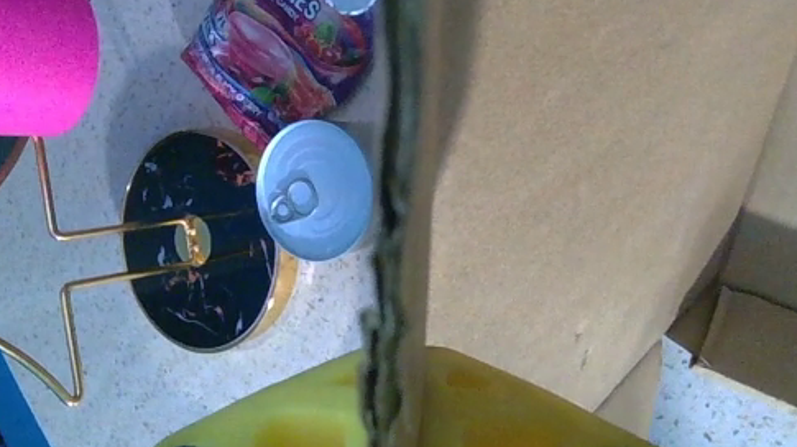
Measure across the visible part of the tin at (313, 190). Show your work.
Actual size ≈ 7.4 cm
Edge pixels: (313, 120), (313, 262)
Apparent size = 262 − 120 = 142 px
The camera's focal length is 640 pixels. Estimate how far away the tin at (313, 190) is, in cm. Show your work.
Depth = focal length × actual size ÷ apparent size = 640 × 7.4 ÷ 142 = 33.4 cm
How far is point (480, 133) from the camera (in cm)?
9.9
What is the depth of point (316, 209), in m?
0.34
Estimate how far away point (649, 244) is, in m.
0.20
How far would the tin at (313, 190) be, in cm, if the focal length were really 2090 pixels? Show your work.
Depth = focal length × actual size ÷ apparent size = 2090 × 7.4 ÷ 142 = 108.9 cm
